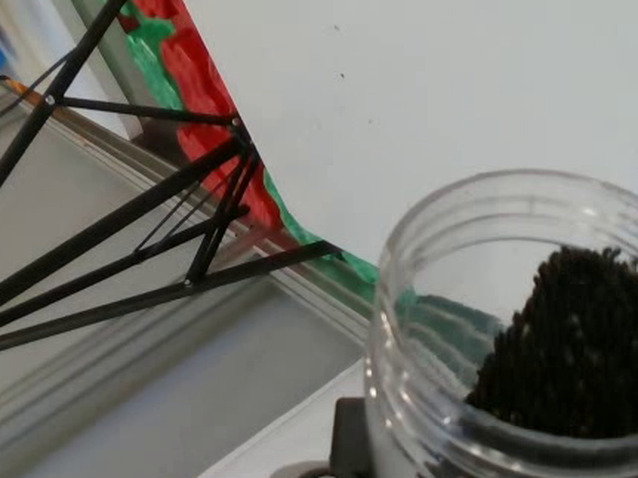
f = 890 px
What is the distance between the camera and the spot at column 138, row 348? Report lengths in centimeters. 115.3 cm
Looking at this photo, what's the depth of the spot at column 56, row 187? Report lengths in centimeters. 191.9 cm
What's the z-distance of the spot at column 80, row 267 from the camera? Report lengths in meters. 1.420 m
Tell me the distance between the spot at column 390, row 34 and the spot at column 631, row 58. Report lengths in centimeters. 18.7 cm
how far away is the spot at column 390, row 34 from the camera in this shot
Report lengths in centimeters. 52.9 cm
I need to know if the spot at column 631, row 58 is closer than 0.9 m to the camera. yes
